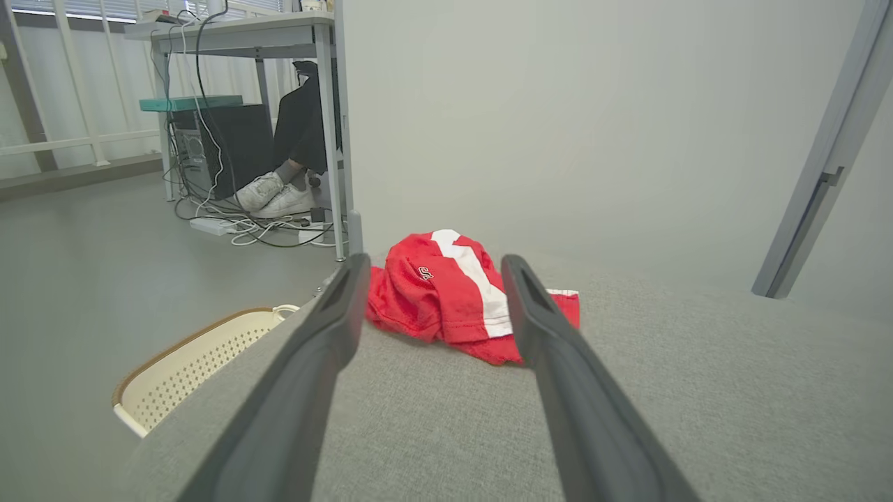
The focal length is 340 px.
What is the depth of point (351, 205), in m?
1.02
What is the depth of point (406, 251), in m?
0.41
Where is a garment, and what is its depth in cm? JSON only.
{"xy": [435, 288], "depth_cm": 31.2}
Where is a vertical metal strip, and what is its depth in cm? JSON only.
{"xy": [88, 124], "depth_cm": 195.0}
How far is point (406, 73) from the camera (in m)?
0.80
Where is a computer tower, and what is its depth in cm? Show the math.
Position in the image: (240, 126)
Edges: (219, 106), (231, 195)
Apparent size = √((231 − 219)² + (195 − 106)²) = 90 px
Actual size ≈ 43.9 cm
Depth = focal length × actual size ÷ apparent size = 340 × 43.9 ÷ 90 = 165.8 cm
